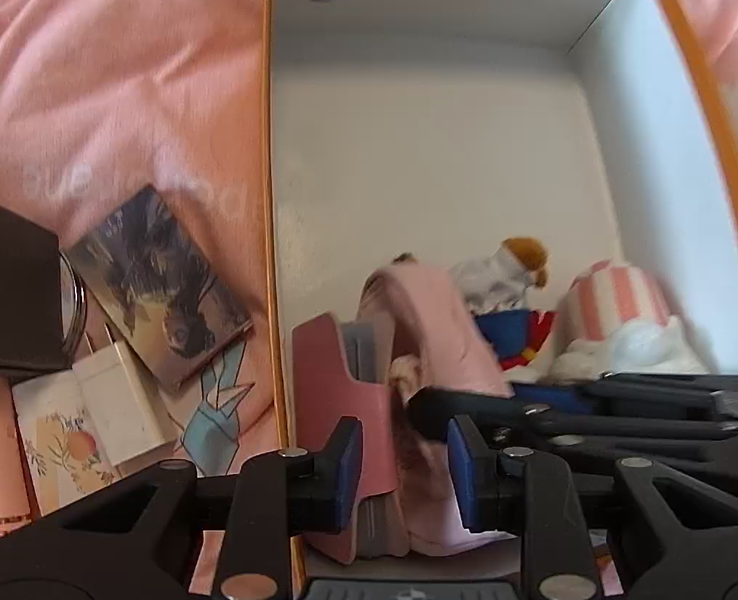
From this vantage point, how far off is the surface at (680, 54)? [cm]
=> 24 centimetres
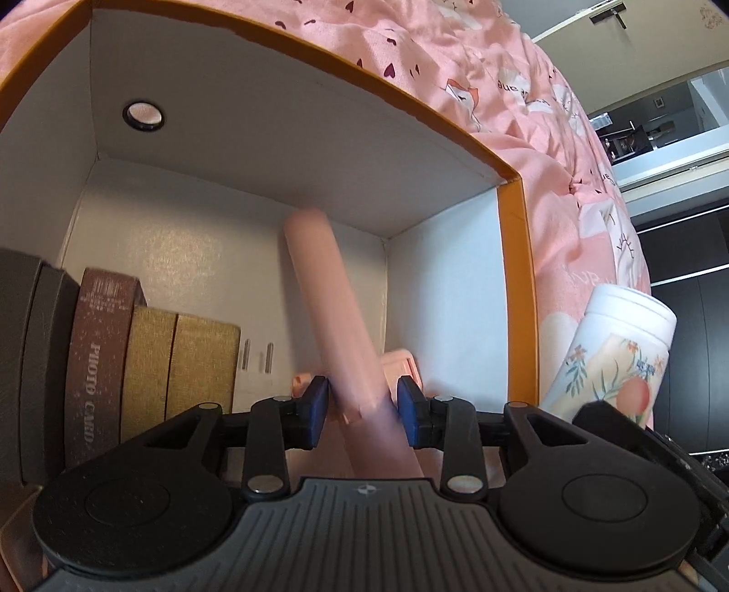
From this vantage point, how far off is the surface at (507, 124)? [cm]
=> 38 centimetres
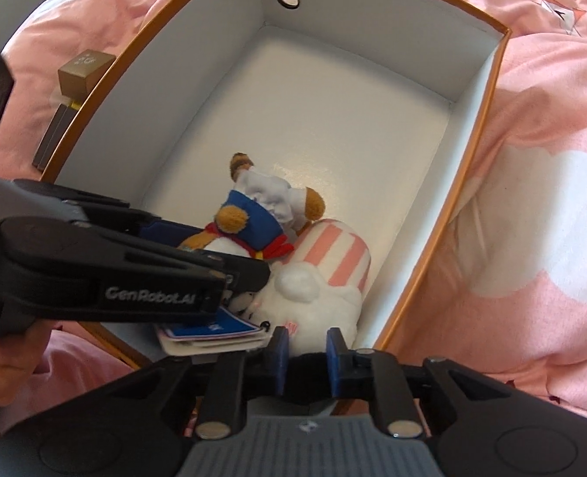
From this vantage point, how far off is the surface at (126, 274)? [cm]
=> 9 centimetres
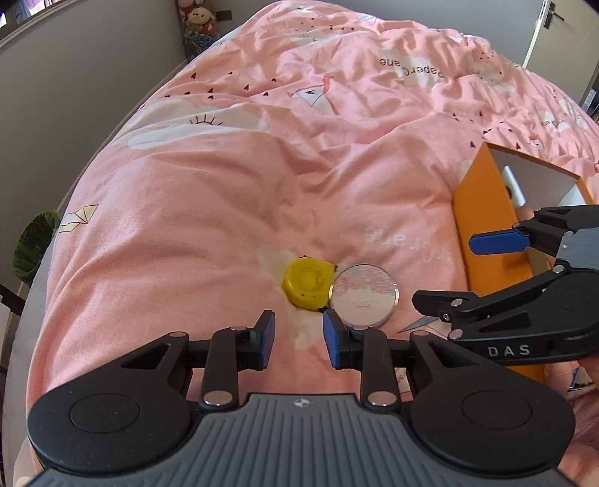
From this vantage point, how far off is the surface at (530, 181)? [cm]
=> 29 centimetres
